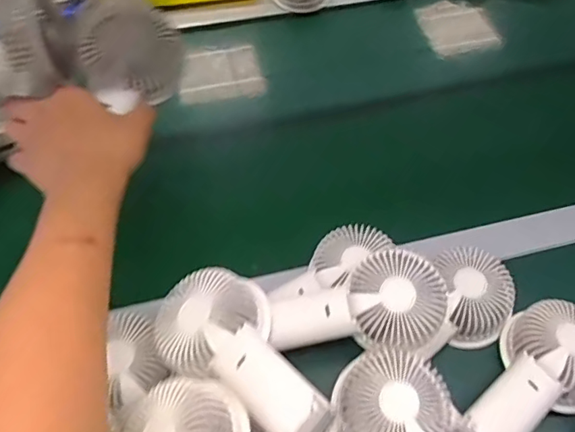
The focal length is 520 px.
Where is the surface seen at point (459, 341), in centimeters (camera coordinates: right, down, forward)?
(15.4, 11.2, 45.7)

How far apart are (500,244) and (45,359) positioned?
0.429 m

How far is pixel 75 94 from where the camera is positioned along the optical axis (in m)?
0.409

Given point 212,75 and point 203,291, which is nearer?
point 203,291

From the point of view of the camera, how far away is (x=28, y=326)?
259 mm

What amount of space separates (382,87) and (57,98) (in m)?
0.548

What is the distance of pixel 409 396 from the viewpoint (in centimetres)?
37.0

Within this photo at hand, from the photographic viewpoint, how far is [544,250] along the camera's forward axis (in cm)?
51.2

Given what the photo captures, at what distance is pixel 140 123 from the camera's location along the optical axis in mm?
435

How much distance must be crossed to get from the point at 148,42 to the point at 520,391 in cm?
42.1

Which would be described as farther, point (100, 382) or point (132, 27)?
point (132, 27)

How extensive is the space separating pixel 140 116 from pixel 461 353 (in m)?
0.344

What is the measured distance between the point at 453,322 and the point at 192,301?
221 millimetres

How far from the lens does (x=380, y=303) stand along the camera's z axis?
40.3 centimetres

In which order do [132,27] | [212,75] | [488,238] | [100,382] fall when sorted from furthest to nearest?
[212,75], [488,238], [132,27], [100,382]

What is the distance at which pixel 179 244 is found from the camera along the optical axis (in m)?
0.934

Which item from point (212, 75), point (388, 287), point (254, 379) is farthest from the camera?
point (212, 75)

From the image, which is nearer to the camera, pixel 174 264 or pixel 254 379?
pixel 254 379

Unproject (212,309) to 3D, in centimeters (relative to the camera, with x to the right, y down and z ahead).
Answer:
(-5.6, 7.0, 39.3)

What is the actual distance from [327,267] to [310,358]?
0.262ft

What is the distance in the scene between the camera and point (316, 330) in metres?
0.417

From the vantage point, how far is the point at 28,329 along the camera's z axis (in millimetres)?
258

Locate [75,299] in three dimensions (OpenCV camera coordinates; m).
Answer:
(-0.114, 0.045, 0.288)
